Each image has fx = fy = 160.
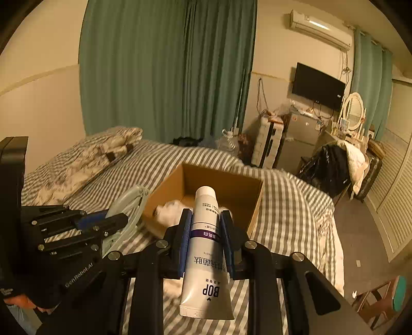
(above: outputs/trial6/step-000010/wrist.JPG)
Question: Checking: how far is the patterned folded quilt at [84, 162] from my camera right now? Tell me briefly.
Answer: It's 0.50 meters away.

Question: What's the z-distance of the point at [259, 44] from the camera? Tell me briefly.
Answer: 1.46 meters.

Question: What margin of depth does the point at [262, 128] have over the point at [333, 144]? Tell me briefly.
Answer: By about 0.69 meters.

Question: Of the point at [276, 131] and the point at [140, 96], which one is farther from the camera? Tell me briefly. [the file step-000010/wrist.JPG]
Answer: I think the point at [276, 131].

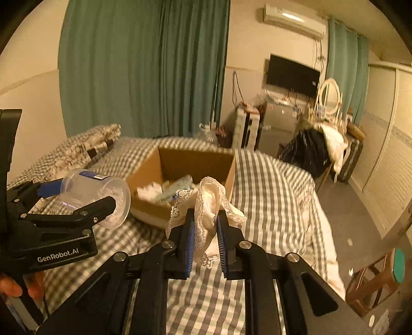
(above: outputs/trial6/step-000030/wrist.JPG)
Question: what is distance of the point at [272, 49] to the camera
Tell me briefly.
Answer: The point at [272, 49] sits about 1.47 meters away.

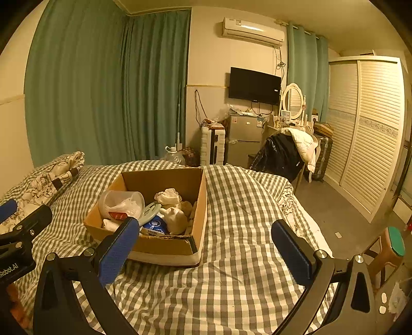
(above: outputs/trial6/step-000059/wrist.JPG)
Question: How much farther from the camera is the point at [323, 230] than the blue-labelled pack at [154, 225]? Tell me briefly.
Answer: Looks like 0.84 meters.

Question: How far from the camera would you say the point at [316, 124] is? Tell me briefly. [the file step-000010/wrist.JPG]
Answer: The camera is 1.42 meters from the point at [316, 124].

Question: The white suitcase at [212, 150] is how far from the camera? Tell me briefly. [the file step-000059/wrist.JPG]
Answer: 1.80 meters.

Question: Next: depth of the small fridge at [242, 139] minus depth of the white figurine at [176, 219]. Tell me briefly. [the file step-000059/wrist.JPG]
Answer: The small fridge at [242, 139] sits 1.51 meters further back.

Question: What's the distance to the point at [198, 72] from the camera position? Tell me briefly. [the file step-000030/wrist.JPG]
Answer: Roughly 1.85 meters.

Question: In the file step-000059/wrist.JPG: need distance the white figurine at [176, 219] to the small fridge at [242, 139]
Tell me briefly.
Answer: They're about 1.66 meters apart.

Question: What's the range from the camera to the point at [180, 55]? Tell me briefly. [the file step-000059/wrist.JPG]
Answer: Approximately 1.72 meters.

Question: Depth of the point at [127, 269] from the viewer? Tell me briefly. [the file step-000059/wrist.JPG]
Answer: It's about 0.26 meters away.

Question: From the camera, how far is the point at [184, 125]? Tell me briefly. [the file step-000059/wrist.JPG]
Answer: 2.11 meters, roughly.

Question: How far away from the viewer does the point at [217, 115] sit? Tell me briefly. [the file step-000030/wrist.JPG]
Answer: Close to 2.15 meters.

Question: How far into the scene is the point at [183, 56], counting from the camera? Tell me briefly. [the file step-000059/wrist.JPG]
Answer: Close to 1.72 meters.

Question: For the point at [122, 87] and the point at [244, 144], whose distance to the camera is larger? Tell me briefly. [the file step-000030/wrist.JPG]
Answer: It would be the point at [244, 144].

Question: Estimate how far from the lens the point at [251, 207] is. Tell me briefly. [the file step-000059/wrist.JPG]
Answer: That's 0.35 meters.

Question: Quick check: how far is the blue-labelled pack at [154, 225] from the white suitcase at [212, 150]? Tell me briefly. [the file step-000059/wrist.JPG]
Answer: Roughly 1.55 meters.

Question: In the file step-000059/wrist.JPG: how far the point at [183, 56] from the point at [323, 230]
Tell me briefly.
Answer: They're about 2.64 meters apart.

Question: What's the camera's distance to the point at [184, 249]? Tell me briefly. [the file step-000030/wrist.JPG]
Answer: The depth is 0.07 meters.

